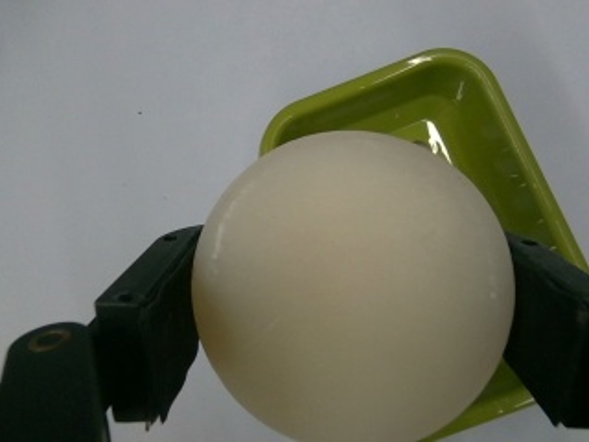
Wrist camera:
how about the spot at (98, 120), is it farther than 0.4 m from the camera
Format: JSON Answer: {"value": false}
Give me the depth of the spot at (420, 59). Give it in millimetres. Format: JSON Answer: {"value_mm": 148}
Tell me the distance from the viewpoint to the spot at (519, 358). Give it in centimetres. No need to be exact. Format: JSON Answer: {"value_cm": 8}
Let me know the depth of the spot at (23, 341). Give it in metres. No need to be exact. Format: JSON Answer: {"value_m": 0.06}
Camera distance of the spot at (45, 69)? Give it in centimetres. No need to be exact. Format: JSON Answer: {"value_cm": 21}
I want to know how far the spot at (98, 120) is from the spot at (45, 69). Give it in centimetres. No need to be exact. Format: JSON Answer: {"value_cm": 4}
